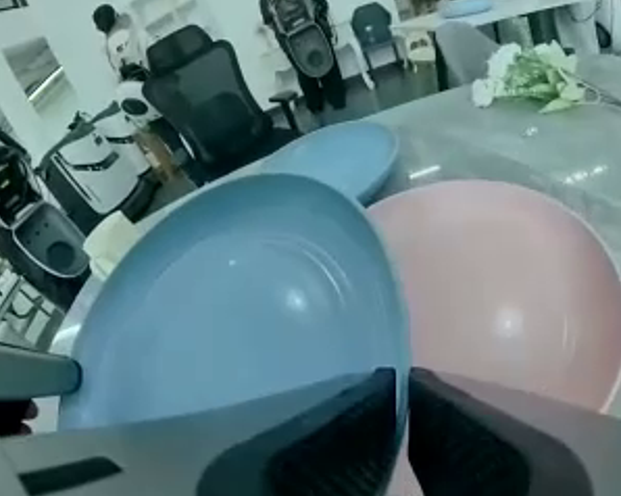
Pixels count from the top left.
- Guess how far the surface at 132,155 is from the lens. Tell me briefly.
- It's 128.4 inches away.
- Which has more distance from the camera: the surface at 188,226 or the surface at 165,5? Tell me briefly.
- The surface at 165,5 sits farther back.
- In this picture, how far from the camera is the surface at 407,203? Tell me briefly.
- That's 10.8 inches.
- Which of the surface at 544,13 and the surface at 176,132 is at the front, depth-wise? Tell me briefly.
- The surface at 544,13 is nearer.
